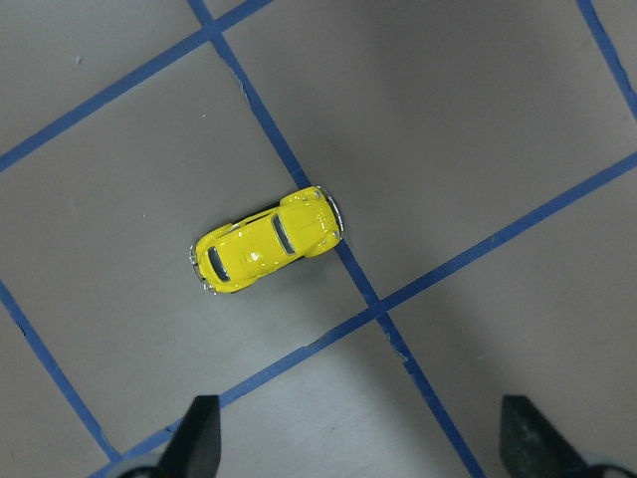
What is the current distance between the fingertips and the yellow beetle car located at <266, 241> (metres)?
I'd put it at 0.171 metres.

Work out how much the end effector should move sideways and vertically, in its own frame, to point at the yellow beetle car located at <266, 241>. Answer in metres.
Move the gripper 0.050 metres to the left and 0.041 metres up.

